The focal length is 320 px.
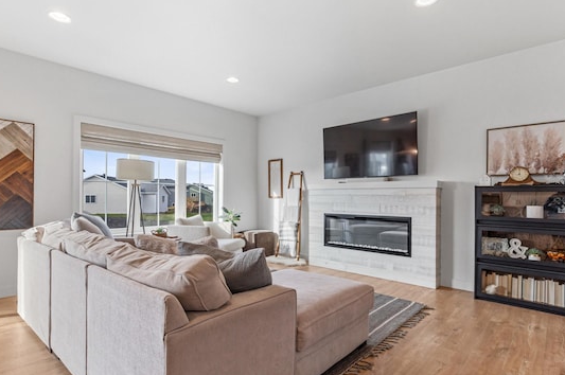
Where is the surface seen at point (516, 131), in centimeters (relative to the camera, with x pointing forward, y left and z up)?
(350, -251, 59)

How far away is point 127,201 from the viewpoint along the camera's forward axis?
4.46 metres

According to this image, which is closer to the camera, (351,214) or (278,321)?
(278,321)

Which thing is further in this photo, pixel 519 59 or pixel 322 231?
pixel 322 231

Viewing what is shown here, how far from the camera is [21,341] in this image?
231 cm

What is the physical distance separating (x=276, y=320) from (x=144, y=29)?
2815 mm

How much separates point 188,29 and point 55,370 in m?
2.85

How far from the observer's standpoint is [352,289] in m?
2.22

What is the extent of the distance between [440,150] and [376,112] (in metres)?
1.04

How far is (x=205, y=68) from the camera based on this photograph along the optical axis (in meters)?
3.84

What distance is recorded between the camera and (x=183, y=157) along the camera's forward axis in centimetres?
497

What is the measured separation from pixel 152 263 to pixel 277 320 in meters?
0.66

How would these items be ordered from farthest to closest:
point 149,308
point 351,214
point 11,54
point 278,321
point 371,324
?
point 351,214
point 11,54
point 371,324
point 278,321
point 149,308

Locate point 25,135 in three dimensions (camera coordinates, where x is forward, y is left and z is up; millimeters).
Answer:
(3484, 2849, 579)

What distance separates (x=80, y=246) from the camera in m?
1.91

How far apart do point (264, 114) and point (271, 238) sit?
233cm

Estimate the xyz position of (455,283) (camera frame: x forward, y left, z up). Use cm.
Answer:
(388, -208, -117)

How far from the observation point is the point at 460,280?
3.85 metres

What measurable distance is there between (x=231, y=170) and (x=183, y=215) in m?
1.20

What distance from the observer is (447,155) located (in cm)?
399

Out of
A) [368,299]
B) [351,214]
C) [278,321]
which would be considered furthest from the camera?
[351,214]

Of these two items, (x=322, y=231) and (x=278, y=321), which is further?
(x=322, y=231)

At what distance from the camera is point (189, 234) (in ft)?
14.7
